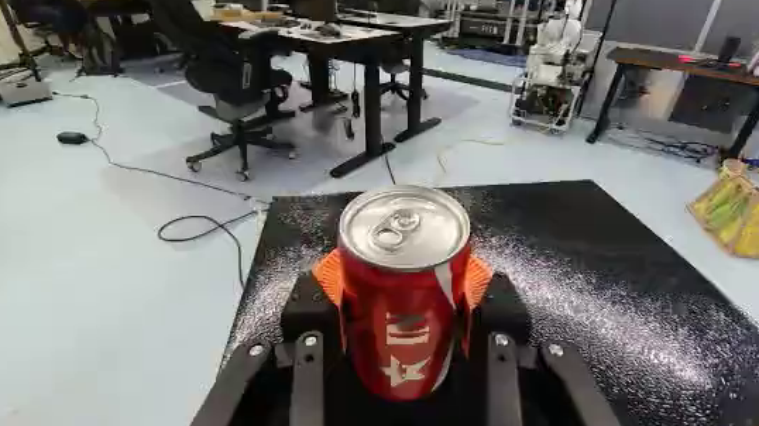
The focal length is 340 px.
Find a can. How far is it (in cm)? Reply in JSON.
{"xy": [395, 306], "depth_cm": 14.3}
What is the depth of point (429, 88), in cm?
386.8
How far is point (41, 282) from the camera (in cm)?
131.0
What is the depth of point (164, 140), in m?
2.419
